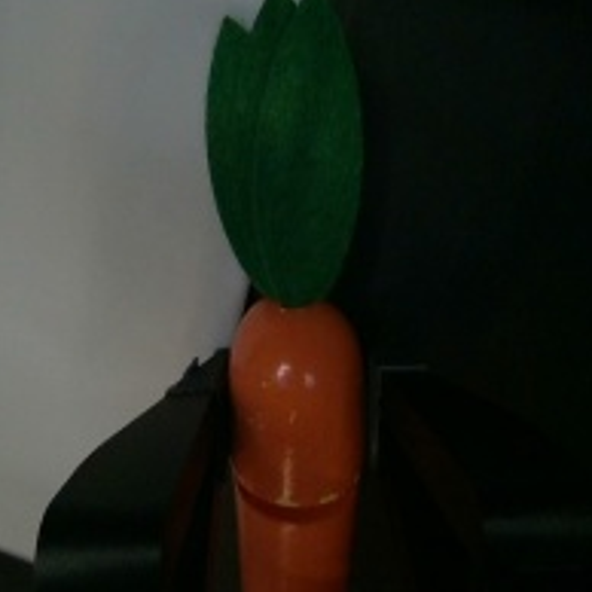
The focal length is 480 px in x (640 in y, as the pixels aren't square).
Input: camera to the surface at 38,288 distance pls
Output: About 13.3 centimeters
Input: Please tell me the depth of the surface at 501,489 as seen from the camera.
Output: About 7.5 centimeters
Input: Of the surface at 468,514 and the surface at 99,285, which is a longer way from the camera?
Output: The surface at 99,285
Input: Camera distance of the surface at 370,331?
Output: About 13.3 centimeters
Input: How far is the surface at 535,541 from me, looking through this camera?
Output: About 7.3 centimeters
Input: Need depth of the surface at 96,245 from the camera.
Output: About 12.8 centimeters
